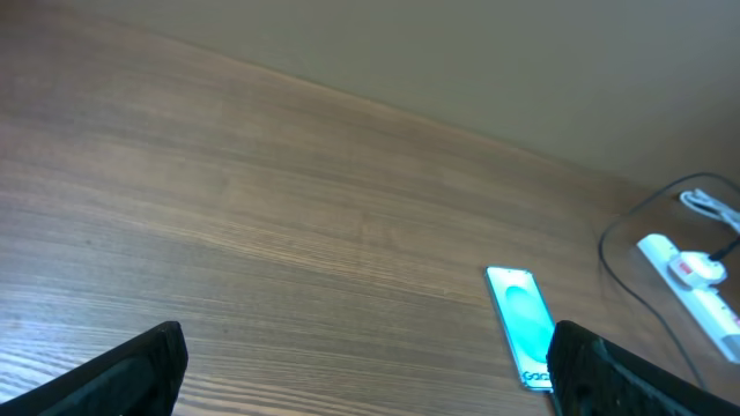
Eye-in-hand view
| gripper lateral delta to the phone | Right 17.8 centimeters. |
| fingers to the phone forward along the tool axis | 27.0 centimeters. |
